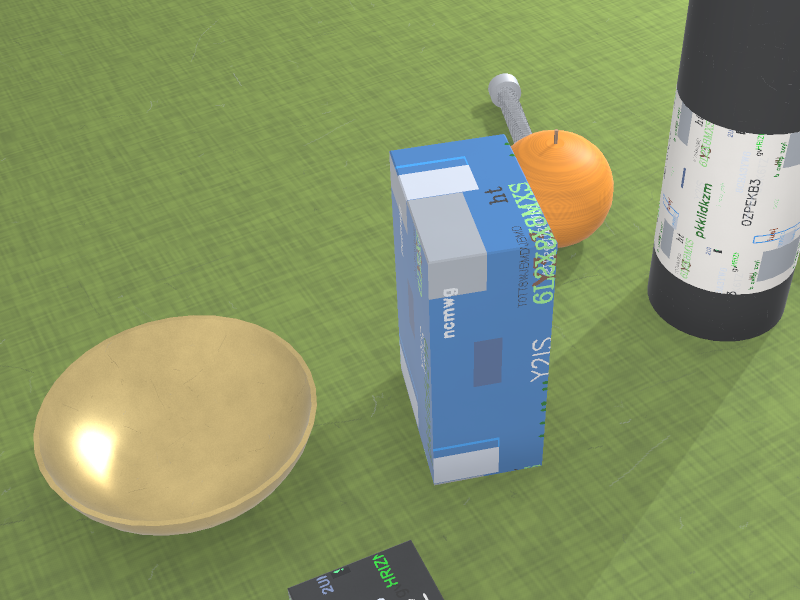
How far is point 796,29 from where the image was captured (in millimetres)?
562

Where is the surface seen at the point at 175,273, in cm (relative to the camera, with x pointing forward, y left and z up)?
(77.8, 15.5, 1.8)

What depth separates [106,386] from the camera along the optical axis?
0.663m

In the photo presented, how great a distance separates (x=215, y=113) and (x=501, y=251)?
46.7 centimetres

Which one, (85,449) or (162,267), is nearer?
(85,449)

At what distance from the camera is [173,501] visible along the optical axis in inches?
24.64

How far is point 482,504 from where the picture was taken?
621 mm

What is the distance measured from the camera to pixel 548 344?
0.574 meters

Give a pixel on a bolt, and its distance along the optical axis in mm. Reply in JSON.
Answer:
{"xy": [510, 104], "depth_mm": 884}

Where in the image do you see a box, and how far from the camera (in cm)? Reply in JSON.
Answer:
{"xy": [473, 305], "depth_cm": 54.5}

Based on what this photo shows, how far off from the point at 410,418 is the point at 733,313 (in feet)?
0.687

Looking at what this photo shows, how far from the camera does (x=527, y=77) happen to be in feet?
3.117

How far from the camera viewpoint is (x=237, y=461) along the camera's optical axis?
0.645 m

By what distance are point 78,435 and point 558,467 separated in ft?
0.898

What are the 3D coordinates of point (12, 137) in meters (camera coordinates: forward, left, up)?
(0.912, 0.314, 0.132)

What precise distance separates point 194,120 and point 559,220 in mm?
343

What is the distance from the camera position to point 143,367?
0.674 m

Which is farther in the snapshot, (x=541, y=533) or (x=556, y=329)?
(x=556, y=329)

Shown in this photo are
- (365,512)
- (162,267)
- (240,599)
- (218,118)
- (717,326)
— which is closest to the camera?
(240,599)
